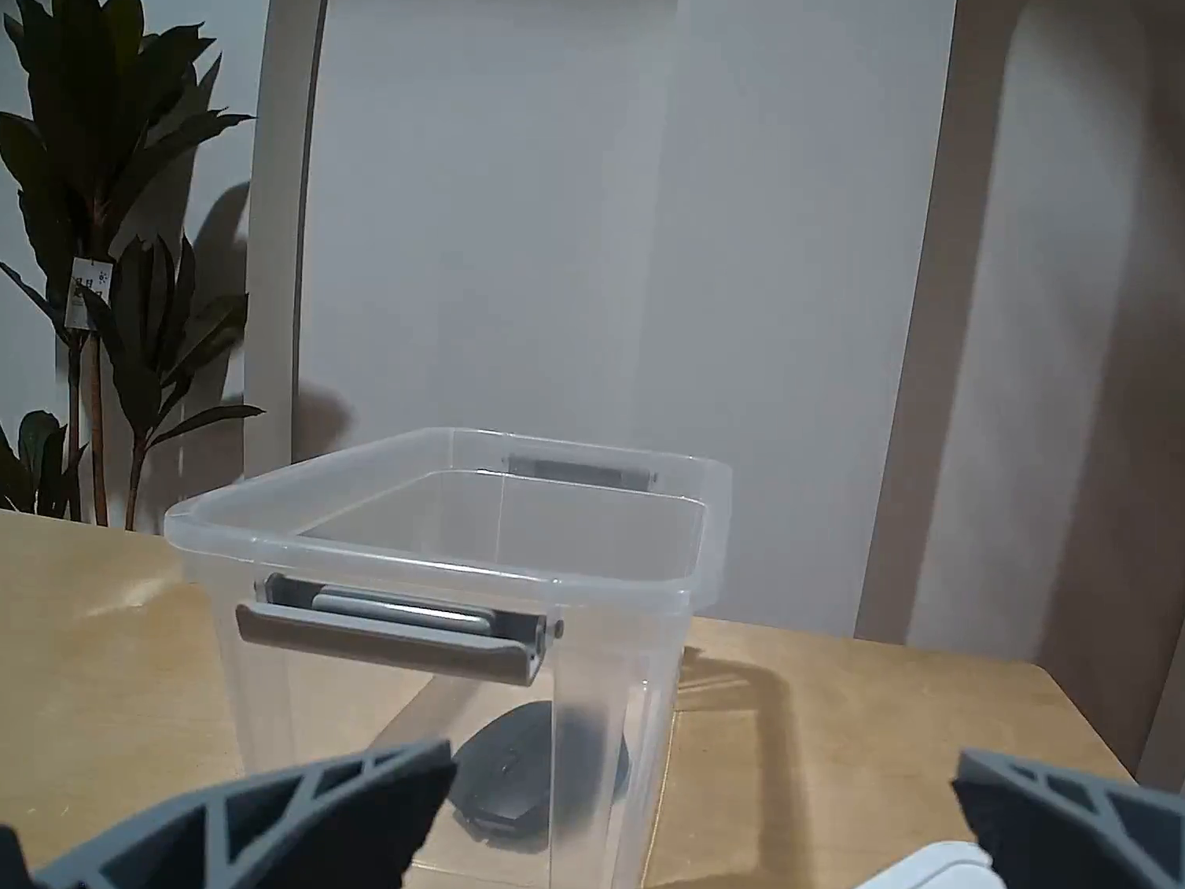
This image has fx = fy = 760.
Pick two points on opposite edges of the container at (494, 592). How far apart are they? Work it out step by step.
Real size ~ 16.5 cm
Edges: (219, 641), (673, 697)
Size in pixels = sqrt((673 - 219)**2 + (697 - 641)**2) = 457 px
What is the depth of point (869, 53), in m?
1.311
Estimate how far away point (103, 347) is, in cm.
133.5
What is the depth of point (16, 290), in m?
1.617
